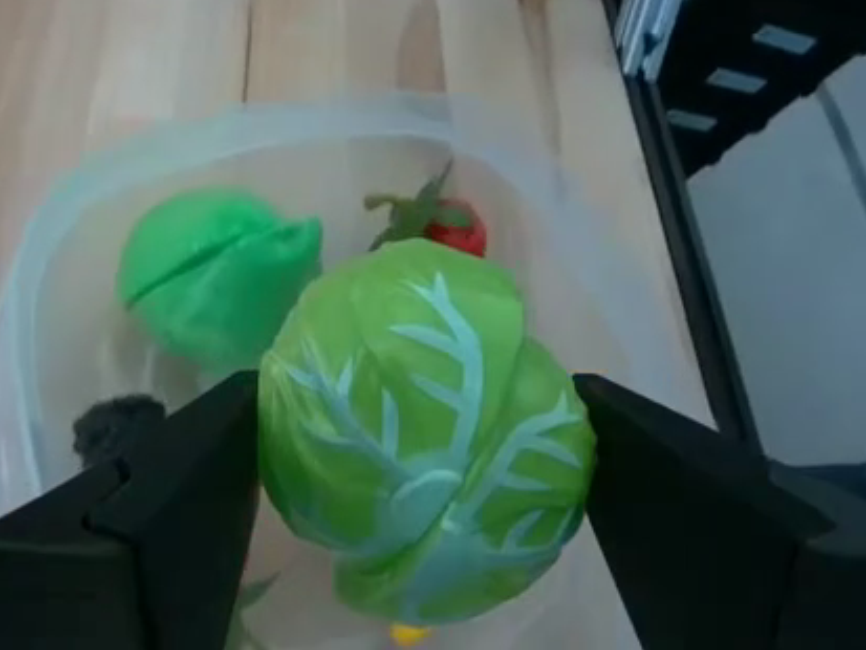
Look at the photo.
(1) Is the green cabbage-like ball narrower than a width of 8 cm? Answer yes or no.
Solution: Yes.
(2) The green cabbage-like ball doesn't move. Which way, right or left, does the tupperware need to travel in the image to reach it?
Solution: Right.
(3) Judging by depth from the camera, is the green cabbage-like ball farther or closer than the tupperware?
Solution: Closer.
